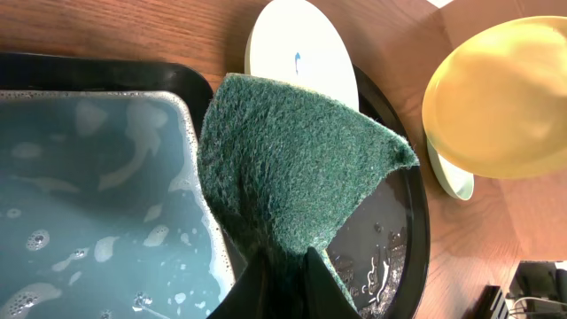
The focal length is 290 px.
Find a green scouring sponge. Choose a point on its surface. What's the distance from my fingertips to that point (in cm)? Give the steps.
Where the fingertips would meet: at (282, 262), depth ≈ 9.5 cm
Green scouring sponge: at (298, 156), depth ≈ 8.8 cm
Ahead = object depth − fingertip depth = 8.8 − 9.5 = -0.7 cm
Right of the fingertips ≈ 0.5 cm
Down from the fingertips ≈ -3.5 cm
Distance = √(ahead² + right² + down²) = √((-0.7)² + 0.5² + (-3.5)²) = 3.6 cm
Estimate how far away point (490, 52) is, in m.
0.31
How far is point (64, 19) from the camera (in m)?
0.20
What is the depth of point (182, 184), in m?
0.22
